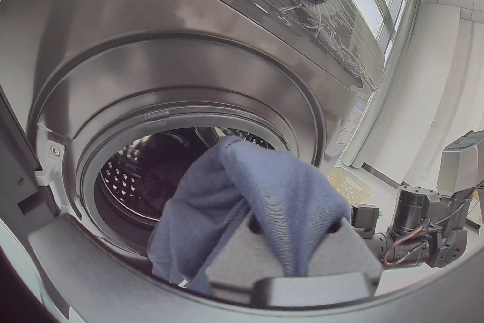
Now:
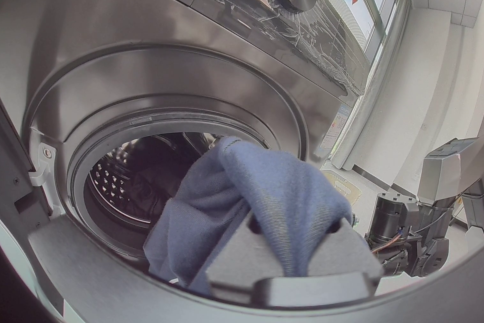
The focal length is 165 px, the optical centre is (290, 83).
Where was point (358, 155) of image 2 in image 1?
[368, 153]
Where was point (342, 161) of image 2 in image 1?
[352, 159]
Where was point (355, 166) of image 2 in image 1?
[364, 164]
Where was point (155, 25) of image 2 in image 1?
[174, 13]
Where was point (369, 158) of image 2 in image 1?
[378, 156]
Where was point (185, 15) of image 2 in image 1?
[206, 3]
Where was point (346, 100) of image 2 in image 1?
[362, 95]
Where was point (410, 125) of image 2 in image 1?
[420, 122]
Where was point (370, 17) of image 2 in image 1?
[379, 12]
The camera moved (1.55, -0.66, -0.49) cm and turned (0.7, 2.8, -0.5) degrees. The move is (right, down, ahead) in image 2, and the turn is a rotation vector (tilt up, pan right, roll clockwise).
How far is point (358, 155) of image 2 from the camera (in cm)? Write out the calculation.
In image 1: (368, 153)
Lens distortion: too large to triangulate
Estimated depth ≈ 213.0 cm
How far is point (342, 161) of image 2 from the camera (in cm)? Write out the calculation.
In image 1: (352, 159)
Lens distortion: too large to triangulate
Estimated depth ≈ 202.1 cm
